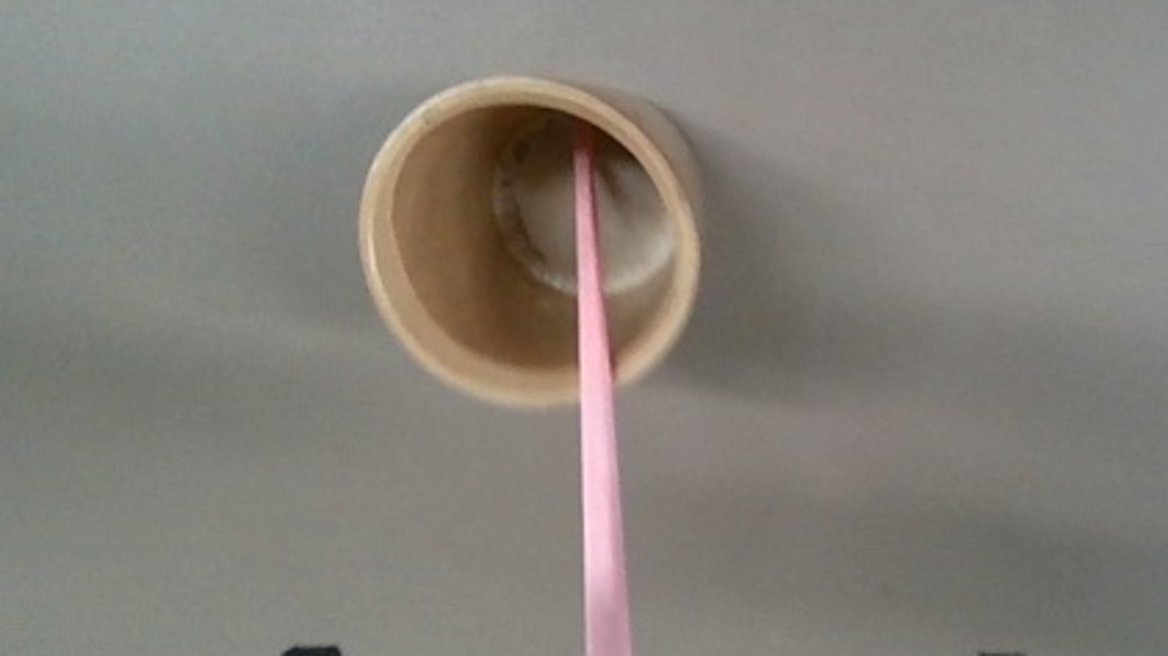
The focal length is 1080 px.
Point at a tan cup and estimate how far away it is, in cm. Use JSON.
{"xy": [466, 217], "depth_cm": 32.2}
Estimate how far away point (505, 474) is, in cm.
39.4
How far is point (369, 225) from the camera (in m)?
0.25
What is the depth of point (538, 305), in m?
0.34
